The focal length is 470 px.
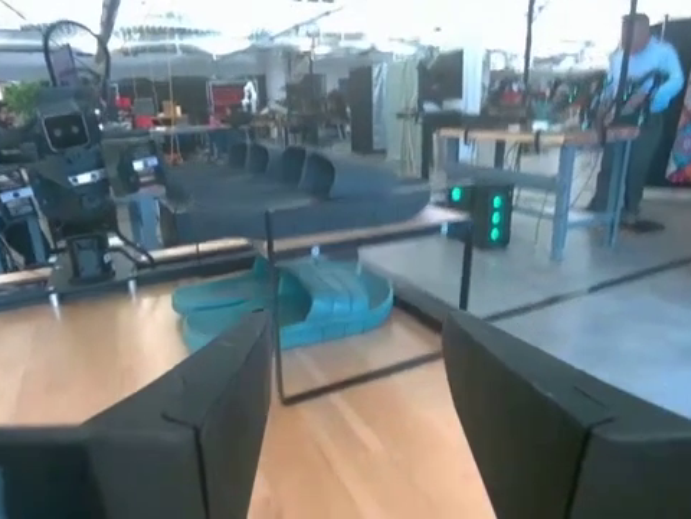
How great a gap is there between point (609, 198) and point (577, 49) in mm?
1173

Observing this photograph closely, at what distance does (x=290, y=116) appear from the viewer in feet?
12.735

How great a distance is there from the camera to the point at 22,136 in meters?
0.509

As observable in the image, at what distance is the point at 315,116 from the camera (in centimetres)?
393.4

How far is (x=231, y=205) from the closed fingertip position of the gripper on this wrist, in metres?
0.311

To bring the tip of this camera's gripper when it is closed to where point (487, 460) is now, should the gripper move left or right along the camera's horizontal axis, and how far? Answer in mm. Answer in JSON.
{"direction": "right", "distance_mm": 24}

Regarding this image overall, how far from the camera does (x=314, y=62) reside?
3.816m

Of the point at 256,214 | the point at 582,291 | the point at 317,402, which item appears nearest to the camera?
the point at 256,214

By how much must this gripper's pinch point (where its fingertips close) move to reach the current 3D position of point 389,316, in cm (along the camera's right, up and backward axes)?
(4.9, -5.3, -47.7)

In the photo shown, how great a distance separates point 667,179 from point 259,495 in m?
5.538

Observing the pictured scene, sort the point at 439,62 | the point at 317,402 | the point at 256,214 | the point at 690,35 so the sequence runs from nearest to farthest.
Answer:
the point at 256,214 < the point at 317,402 < the point at 439,62 < the point at 690,35

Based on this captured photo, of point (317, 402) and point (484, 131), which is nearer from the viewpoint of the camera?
point (317, 402)

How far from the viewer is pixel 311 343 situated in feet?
1.731

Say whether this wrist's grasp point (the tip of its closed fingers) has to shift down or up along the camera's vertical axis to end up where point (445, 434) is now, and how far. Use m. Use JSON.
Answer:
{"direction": "down", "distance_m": 0.124}

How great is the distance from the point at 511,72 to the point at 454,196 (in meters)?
1.033

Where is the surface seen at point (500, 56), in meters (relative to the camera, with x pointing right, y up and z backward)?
(1.228, 1.613, -3.748)

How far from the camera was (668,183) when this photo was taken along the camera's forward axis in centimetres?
471.3

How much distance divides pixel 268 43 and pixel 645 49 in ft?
9.207

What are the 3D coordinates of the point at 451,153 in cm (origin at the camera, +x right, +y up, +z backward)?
(79.5, 80.2, -356.1)

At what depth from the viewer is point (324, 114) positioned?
3.952m

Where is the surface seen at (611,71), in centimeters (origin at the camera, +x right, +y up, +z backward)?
(190.5, 135.1, -341.4)

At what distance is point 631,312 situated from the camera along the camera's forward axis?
94.65 inches

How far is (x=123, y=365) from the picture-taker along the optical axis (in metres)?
0.489

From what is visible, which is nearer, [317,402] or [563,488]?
[563,488]

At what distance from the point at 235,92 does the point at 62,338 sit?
11.590 feet

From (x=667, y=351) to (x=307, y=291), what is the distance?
6.857 feet

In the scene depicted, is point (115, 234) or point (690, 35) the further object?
point (690, 35)
